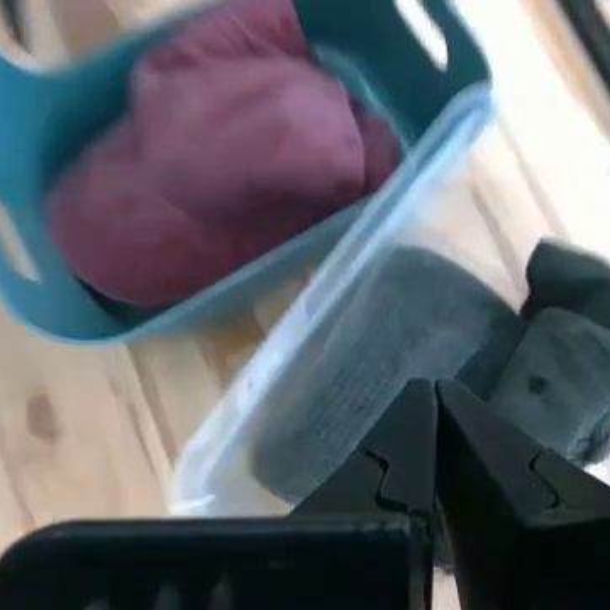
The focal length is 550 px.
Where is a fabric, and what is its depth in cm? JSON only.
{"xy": [244, 151], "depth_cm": 27.1}
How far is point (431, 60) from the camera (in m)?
0.329
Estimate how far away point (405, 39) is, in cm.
34.1
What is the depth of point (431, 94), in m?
0.348
